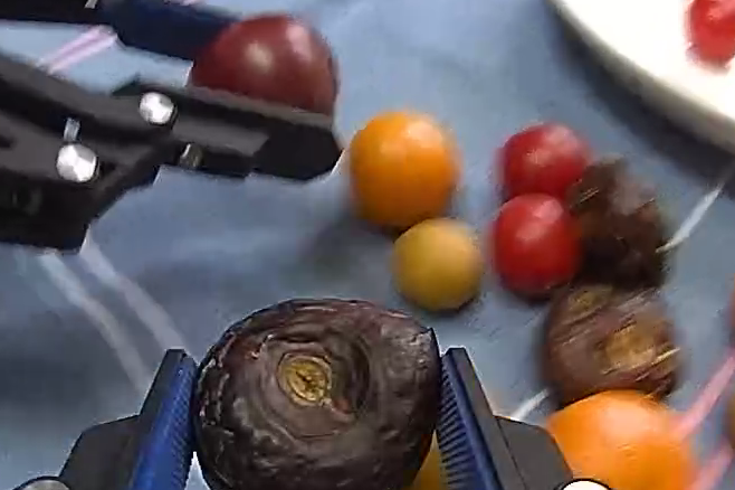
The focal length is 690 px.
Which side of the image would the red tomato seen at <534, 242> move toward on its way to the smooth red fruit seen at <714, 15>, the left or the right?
right
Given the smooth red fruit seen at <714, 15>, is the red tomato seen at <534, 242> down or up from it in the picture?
down
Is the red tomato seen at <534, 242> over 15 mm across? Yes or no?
yes
